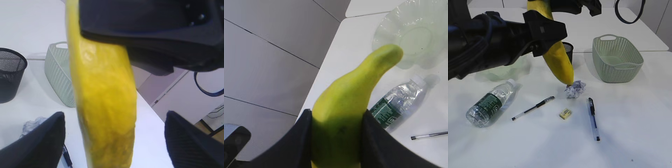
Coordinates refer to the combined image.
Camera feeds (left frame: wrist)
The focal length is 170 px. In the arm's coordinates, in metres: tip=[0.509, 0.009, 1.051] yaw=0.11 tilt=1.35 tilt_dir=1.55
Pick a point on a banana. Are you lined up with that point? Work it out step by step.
Banana: at (105, 105)
Where the gripper would land if it went straight down: (115, 123)
Gap right in the picture ≈ -0.023 m
Gap up in the picture ≈ -0.015 m (measured in the arm's xy plane; from this camera angle, the point appears above the landing spot)
Picture right, in the arm's axes = (cos(yaw), sin(yaw)) = (cos(0.11), sin(0.11)) = (0.994, 0.110)
Picture up, in the arm's axes = (-sin(yaw), cos(yaw)) = (-0.110, 0.994)
Move = gap right × picture right + gap up × picture up = -0.023 × (0.994, 0.110) + (-0.015) × (-0.110, 0.994) = (-0.021, -0.017) m
New position = tip + move = (0.509, 0.009) + (-0.021, -0.017) = (0.488, -0.008) m
Length of the move = √((-0.021)² + (-0.017)²) = 0.027 m
Lined up (within 0.02 m)? 0.027 ≥ 0.02, so no
